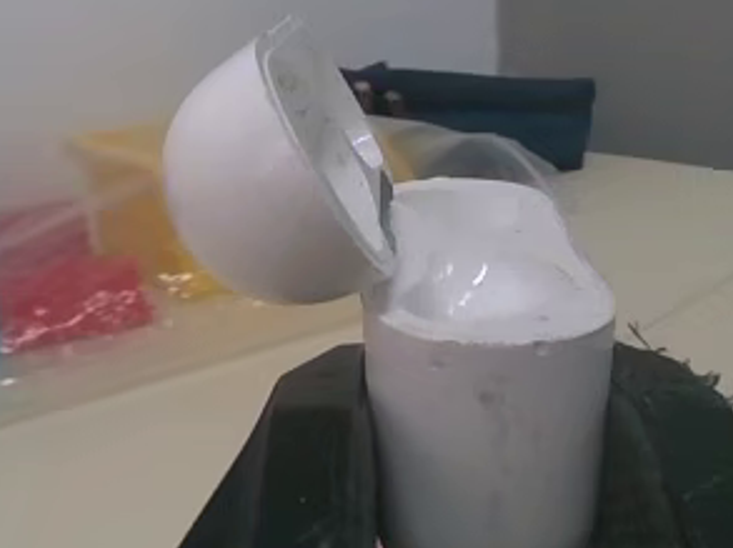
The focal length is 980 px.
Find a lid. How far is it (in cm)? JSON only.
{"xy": [278, 188], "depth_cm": 7.1}
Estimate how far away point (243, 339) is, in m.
0.474
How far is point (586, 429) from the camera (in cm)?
7.8
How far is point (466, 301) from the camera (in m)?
0.077
